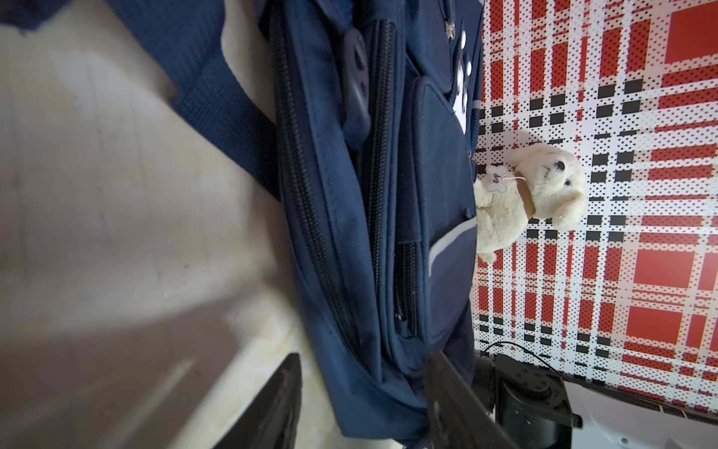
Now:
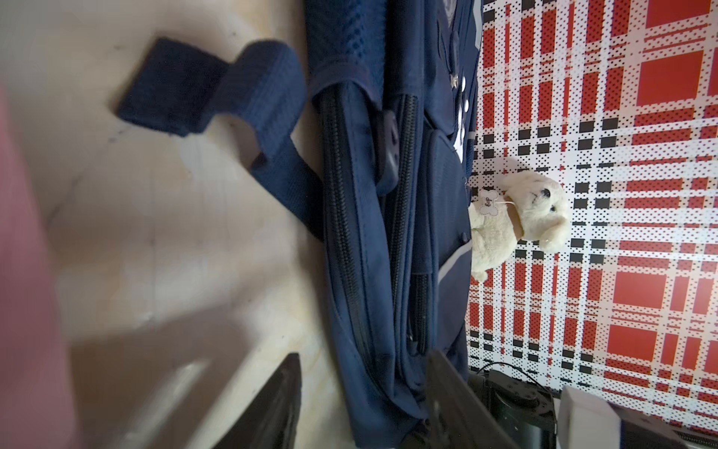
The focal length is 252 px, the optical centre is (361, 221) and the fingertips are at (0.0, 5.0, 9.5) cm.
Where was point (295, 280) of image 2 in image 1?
[251, 249]
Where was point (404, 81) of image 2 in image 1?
[377, 3]
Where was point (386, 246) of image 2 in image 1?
[361, 208]
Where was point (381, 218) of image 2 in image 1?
[354, 174]
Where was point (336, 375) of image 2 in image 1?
[311, 356]
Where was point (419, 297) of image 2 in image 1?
[407, 269]
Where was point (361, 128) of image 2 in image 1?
[318, 52]
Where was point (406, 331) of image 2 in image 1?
[393, 308]
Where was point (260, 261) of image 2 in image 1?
[198, 221]
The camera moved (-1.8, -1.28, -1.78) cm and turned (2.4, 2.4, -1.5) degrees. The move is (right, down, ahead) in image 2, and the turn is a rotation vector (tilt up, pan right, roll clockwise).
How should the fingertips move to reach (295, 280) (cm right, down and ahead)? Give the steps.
Match in image 1: (251, 249)
Lens distortion: small
With the camera's turn undone = (251, 249) rotated by (-2.4, -2.4, 1.5) degrees = (237, 257)
Disparity in x = 237 - 295 = -58 px
Pixels from centre = 237 - 361 = -124 px
Depth = (focal length * move right - pixels from centre * move ahead) / disparity = (252 * (-1.8) - (-124) * (-1.78)) / (-58) = (-453.6 - 220.72) / (-58) = -674.32 / (-58) = 11.6 cm
Right of the camera ≈ -3.0 cm
Down from the camera ≈ 2.5 cm
Offset = (right, down, depth) - fingertips = (-3.0, 2.5, 11.6) - (0.0, 5.0, 9.5) = (-3.0, -2.5, 2.1) cm
Between the fingers? no
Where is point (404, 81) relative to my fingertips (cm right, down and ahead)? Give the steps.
Match in image 1: (377, 3)
Lens distortion: small
With the camera's turn undone = (377, 3) rotated by (-2.4, -2.4, 1.5) degrees = (371, 22)
Disparity in y = 22 - 81 = -59 px
Pixels from centre = 22 - 221 = -199 px
Depth = (focal length * move down - pixels from centre * move ahead) / disparity = (252 * (-1.28) - (-199) * (-1.78)) / (-59) = (-322.56 - 354.22) / (-59) = -676.78 / (-59) = 11.5 cm
Right of the camera ≈ 2.0 cm
Down from the camera ≈ -6.0 cm
Offset = (right, down, depth) - fingertips = (2.0, -6.0, 11.5) - (0.0, 5.0, 9.5) = (2.0, -11.0, 2.0) cm
Between the fingers? no
